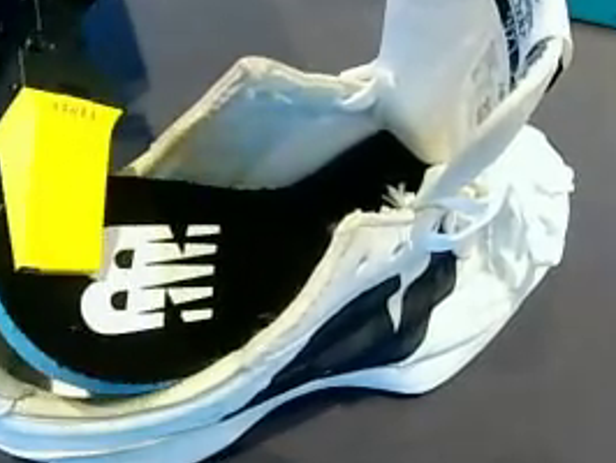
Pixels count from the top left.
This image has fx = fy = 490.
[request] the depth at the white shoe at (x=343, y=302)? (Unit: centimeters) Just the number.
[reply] 12.1
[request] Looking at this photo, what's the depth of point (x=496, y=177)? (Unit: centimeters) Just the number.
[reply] 14.7
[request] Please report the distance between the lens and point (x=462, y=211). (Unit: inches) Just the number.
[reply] 5.3
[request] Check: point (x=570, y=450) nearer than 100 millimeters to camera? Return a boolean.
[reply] False
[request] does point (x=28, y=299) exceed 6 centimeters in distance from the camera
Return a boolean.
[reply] True
